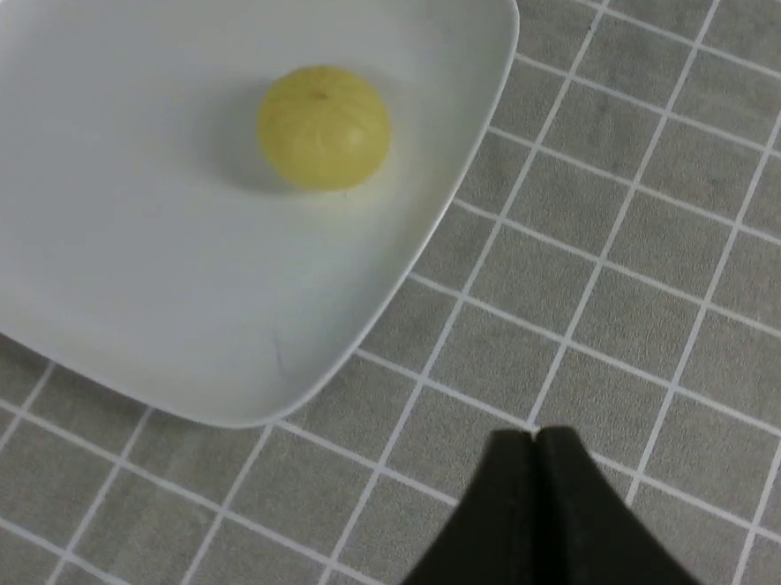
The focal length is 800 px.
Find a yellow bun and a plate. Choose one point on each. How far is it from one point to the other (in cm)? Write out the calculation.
Yellow bun: pixel (322, 114), depth ≈ 32.4 cm
Plate: pixel (117, 239), depth ≈ 35.2 cm
Offset in the image plane ≈ 10.8 cm
Depth offset = 35.2 − 32.4 = 2.8 cm
Distance = √(offset in the image plane² + depth offset²) = √(10.8² + 2.8²) = 11.2 cm
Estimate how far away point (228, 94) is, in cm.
37.2
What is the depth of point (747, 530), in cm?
31.6
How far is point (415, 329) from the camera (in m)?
0.34
